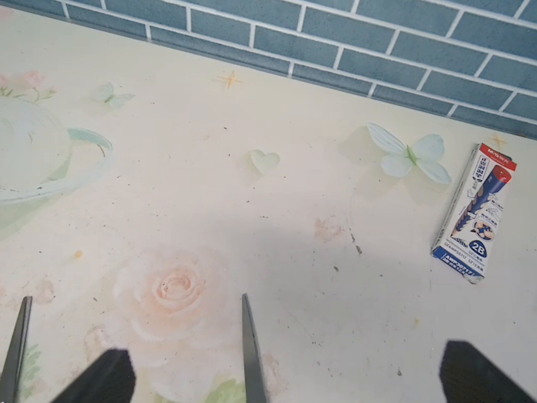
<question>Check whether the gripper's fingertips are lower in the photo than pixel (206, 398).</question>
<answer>no</answer>
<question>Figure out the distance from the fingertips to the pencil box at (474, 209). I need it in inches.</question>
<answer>14.4in</answer>
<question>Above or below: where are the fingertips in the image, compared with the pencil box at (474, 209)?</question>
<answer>below</answer>
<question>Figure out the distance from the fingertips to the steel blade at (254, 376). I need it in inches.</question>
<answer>7.9in</answer>
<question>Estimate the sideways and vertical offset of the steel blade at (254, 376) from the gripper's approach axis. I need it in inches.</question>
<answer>left by 0.8in / down by 6.7in</answer>
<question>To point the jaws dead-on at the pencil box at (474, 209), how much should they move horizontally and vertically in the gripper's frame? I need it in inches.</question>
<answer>right by 8.5in / down by 5.2in</answer>
